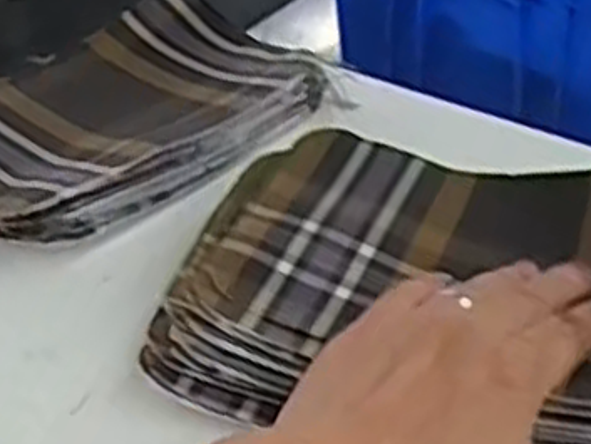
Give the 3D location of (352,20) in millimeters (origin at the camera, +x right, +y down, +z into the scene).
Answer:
(58, -205, 1179)

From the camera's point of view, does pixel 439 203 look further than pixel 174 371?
Yes

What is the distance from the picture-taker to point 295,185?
0.515m

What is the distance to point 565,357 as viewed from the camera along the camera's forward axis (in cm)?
40.8

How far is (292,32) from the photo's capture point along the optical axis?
56.94 inches

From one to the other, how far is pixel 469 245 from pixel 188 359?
5.44 inches

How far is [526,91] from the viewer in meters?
1.065

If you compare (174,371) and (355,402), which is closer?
(355,402)

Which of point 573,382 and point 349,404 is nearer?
point 349,404

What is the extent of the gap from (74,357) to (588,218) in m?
0.223

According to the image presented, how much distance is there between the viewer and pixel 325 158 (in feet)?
1.748

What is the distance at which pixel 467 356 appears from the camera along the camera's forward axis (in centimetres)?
39.4

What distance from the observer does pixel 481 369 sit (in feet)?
1.279

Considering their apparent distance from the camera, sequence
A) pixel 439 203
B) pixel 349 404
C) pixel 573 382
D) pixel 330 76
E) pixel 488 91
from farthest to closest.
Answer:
pixel 488 91
pixel 330 76
pixel 439 203
pixel 573 382
pixel 349 404

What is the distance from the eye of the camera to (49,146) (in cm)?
55.1

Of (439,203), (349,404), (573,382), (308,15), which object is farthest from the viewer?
(308,15)

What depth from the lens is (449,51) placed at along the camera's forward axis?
1116 millimetres

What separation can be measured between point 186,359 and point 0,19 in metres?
1.842

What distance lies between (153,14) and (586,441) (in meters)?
0.352

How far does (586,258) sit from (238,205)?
0.491ft

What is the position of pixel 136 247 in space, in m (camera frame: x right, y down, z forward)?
(-0.072, 0.011, 0.519)

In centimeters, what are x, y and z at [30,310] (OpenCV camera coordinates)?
(-11.2, 3.8, 48.2)

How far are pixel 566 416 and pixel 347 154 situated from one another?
7.09 inches
